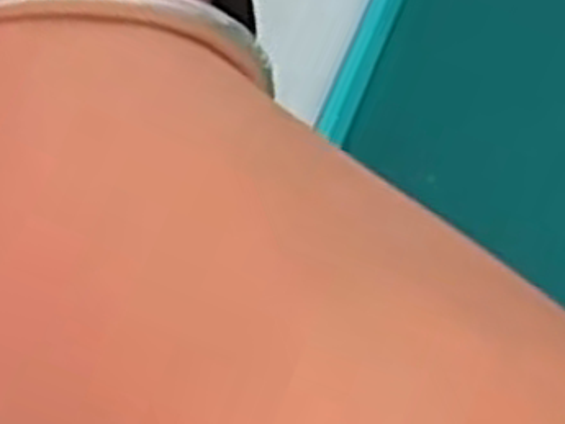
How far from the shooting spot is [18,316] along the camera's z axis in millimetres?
117

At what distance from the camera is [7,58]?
0.454 feet

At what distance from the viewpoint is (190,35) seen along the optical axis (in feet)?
0.491

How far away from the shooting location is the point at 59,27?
141 mm

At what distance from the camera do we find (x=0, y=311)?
0.118m

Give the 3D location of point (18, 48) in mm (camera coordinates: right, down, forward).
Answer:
(-31, -19, 139)

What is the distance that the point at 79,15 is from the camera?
141 millimetres

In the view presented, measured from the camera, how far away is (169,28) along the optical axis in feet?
0.486

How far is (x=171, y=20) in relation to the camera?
0.147 metres

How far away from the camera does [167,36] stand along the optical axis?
0.148m
